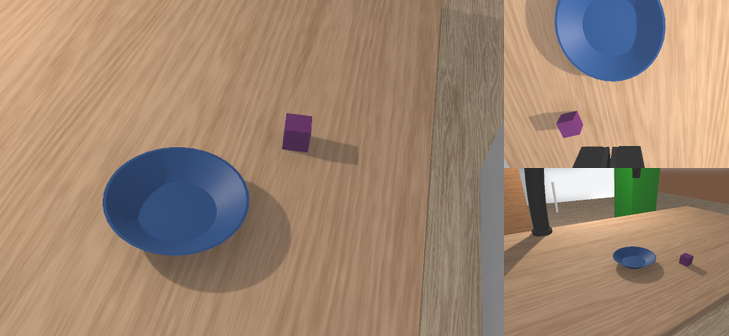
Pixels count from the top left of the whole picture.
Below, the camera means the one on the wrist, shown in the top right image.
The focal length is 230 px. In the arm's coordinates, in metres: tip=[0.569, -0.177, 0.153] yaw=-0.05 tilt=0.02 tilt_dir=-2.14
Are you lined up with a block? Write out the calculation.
Block: at (569, 124)
Where the gripper would land: (627, 31)
Gap right in the picture ≈ -0.094 m
Gap up in the picture ≈ -0.134 m
Picture right, in the arm's axes = (cos(yaw), sin(yaw)) = (cos(-0.05), sin(-0.05)) = (0.999, -0.050)
Picture up, in the arm's axes = (-sin(yaw), cos(yaw)) = (0.050, 0.999)
Move = gap right · picture right + gap up · picture up = -0.094 · (0.999, -0.050) + (-0.134) · (0.050, 0.999) = (-0.101, -0.129) m
Target = tip + move = (0.569, -0.177) + (-0.101, -0.129) = (0.468, -0.306) m
Distance to move = √((-0.101)² + (-0.129)²) = 0.164 m
Lined up (within 0.02 m)? 0.164 ≥ 0.02, so no
